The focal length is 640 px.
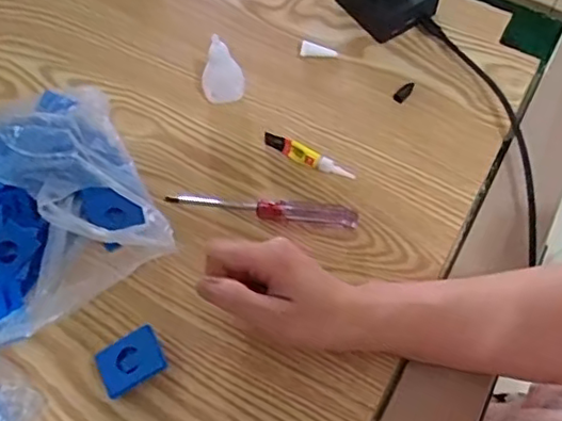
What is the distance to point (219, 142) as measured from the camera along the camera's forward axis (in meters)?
0.55

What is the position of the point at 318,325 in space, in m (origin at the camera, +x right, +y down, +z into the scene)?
(0.024, 0.072, 0.410)

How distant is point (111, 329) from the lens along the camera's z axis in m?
0.47

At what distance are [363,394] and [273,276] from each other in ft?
0.36

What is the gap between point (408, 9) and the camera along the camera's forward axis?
57.2 centimetres

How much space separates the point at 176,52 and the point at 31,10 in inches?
6.34

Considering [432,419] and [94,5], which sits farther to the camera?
[94,5]

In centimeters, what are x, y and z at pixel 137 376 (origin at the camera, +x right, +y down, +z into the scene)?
(-9.8, 11.3, 44.4)

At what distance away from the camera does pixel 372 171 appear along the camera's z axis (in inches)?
20.91

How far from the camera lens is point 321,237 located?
0.50 m

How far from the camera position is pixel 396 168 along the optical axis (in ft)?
1.75

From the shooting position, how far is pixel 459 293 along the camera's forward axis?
0.44m

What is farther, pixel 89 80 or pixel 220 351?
pixel 89 80

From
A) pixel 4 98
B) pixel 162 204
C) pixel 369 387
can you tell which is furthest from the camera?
pixel 4 98

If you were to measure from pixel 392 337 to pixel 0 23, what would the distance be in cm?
47.8

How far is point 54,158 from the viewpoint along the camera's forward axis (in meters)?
0.47

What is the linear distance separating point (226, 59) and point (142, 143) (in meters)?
0.10

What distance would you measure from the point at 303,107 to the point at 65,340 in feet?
0.90

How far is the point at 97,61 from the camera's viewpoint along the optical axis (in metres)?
0.59

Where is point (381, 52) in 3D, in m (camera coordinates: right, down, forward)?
(0.095, -0.149, 0.593)

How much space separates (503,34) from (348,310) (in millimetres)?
338

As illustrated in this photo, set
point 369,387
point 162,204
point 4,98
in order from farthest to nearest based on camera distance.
point 4,98 > point 162,204 > point 369,387

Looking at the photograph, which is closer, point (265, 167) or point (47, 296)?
point (47, 296)
